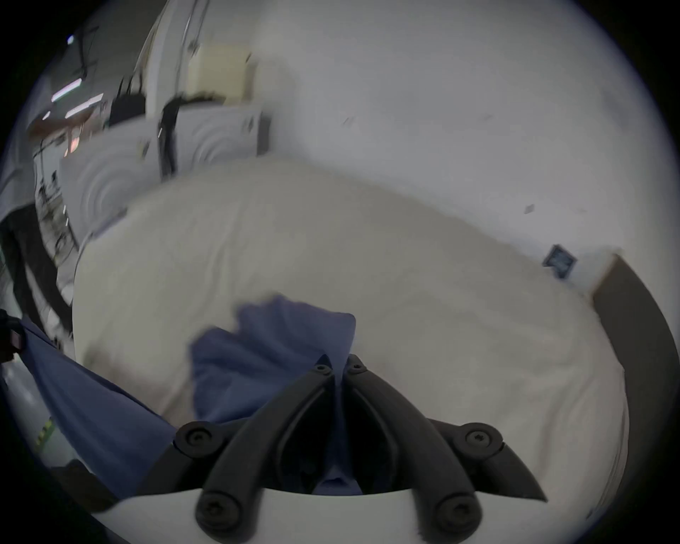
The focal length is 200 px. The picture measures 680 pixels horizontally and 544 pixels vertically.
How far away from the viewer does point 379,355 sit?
25.7 centimetres

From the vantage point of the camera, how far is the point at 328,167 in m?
1.041

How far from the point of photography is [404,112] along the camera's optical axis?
69.7 cm

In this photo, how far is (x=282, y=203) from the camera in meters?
0.605

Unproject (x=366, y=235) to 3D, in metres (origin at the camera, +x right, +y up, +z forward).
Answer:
(0.067, 0.094, 0.509)

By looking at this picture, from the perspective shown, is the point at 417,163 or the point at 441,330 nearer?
the point at 441,330

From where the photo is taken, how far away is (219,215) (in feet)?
1.648

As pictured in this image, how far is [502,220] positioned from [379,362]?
0.893 m

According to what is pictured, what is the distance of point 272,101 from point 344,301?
1.400 meters

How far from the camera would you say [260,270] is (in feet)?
1.163

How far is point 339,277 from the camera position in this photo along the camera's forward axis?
0.367 meters

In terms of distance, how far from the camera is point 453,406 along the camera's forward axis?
200 millimetres

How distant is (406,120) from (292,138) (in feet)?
2.341

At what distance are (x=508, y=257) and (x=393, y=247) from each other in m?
0.533

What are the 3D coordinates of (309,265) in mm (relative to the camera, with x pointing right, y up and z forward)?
(-59, 14, 384)

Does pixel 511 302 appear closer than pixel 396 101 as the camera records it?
Yes

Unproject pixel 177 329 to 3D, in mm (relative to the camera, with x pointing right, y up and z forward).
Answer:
(-245, -87, 231)

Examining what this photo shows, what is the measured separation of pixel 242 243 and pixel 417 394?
17.00 inches

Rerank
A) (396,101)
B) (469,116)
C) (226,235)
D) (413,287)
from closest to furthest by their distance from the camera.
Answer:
(413,287) → (226,235) → (469,116) → (396,101)

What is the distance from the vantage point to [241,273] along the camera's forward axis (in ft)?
1.113

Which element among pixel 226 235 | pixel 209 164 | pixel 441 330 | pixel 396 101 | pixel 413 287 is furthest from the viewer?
pixel 209 164

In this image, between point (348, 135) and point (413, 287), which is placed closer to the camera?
point (413, 287)

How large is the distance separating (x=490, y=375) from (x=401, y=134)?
37.59 inches
